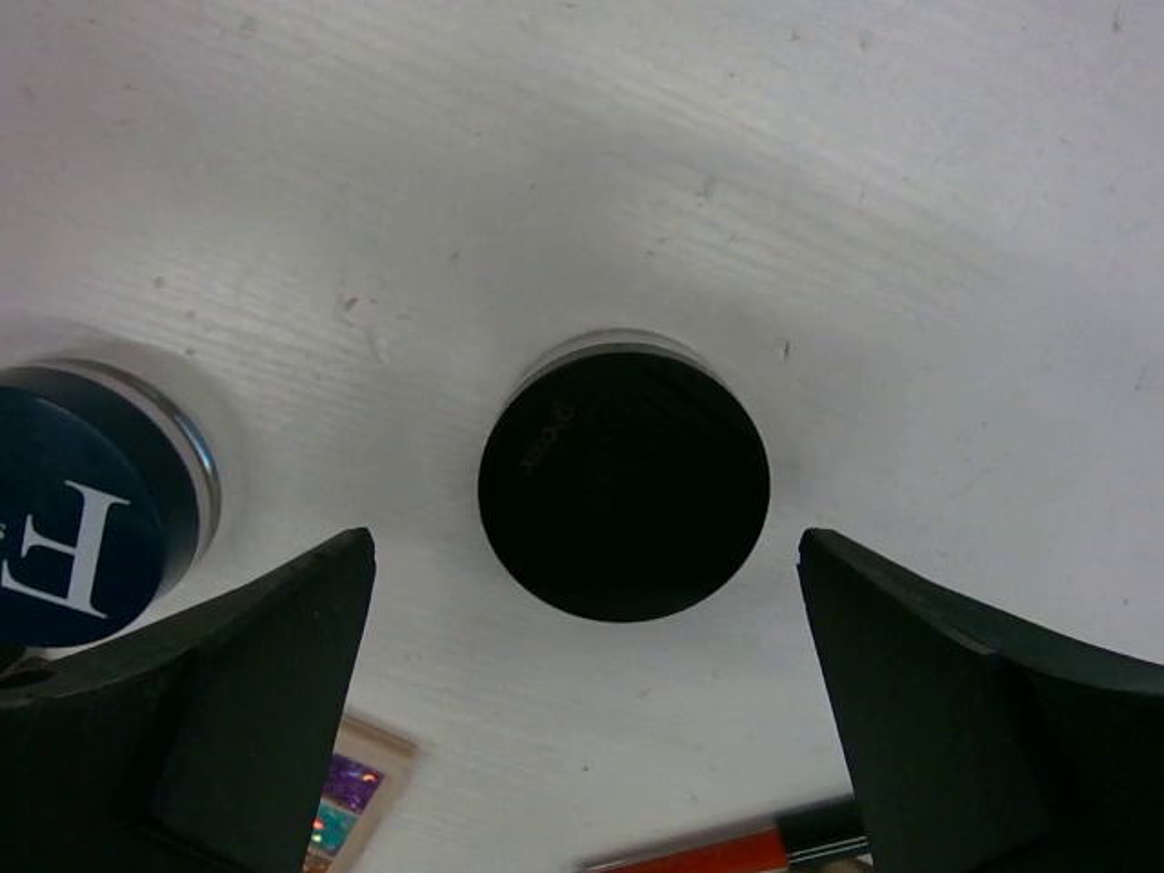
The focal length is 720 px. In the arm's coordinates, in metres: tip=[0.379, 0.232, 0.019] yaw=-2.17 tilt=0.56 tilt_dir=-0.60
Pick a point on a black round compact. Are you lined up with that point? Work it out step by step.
Black round compact: pixel (624, 481)
Where the gripper would land: (581, 542)
Gap right in the image ≈ 0.009 m
Gap up in the image ≈ 0.015 m
Image right, in the arm's axes = (cos(yaw), sin(yaw)) = (cos(-2.17), sin(-2.17)) = (-0.564, -0.826)
Image up, in the arm's axes = (-sin(yaw), cos(yaw)) = (0.826, -0.564)
Move = gap right · image right + gap up · image up = 0.009 · (-0.564, -0.826) + 0.015 · (0.826, -0.564) = (0.007, -0.016) m
Target = tip + move = (0.379, 0.232) + (0.007, -0.016) = (0.386, 0.216) m
Length of the move = √(0.007² + (-0.016)²) = 0.017 m
Lined up (within 0.02 m)? 0.017 < 0.02, so yes
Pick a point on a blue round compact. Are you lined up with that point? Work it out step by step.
Blue round compact: pixel (80, 526)
Where the gripper would land: (581, 542)
Gap right in the image ≈ -0.109 m
Gap up in the image ≈ 0.005 m
Image right, in the arm's axes = (cos(yaw), sin(yaw)) = (cos(-2.17), sin(-2.17)) = (-0.564, -0.826)
Image up, in the arm's axes = (-sin(yaw), cos(yaw)) = (0.826, -0.564)
Move = gap right · image right + gap up · image up = -0.109 · (-0.564, -0.826) + 0.005 · (0.826, -0.564) = (0.066, 0.087) m
Target = tip + move = (0.379, 0.232) + (0.066, 0.087) = (0.445, 0.319) m
Length of the move = √(0.066² + 0.087²) = 0.109 m
Lined up (within 0.02 m)? 0.109 ≥ 0.02, so no
